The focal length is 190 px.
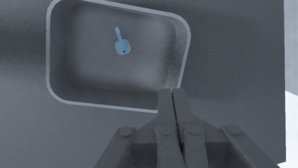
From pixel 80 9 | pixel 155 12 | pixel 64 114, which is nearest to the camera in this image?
pixel 155 12

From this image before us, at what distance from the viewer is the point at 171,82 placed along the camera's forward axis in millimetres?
285

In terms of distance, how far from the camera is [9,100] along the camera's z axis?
0.986 ft

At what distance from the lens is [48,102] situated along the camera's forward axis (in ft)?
1.012

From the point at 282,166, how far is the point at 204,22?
158.6 cm

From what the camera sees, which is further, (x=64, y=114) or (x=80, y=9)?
(x=64, y=114)

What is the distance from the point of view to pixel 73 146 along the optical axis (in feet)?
1.111

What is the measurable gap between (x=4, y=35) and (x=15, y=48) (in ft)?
0.069

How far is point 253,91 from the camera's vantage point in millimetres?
341

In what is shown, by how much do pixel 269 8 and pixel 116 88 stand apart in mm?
277

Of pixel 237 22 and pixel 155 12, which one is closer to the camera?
pixel 155 12

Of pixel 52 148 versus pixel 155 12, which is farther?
pixel 52 148

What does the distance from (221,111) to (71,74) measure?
0.270 m

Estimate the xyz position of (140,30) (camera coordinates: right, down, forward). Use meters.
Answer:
(-0.012, -0.081, 0.285)

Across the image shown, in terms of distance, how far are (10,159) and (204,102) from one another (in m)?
0.362

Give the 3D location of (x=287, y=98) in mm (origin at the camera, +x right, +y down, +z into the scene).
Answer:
(898, 90, 1206)

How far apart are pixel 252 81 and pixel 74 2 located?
31.3 centimetres

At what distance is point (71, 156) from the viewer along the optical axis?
344 millimetres

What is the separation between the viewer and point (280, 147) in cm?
38.9

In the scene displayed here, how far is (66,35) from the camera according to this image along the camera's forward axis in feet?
0.906

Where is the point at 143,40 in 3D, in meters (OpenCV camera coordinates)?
(-0.008, -0.067, 0.290)

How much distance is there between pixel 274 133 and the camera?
37.6cm

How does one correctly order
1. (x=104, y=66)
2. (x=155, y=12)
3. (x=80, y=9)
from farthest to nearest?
1. (x=104, y=66)
2. (x=80, y=9)
3. (x=155, y=12)
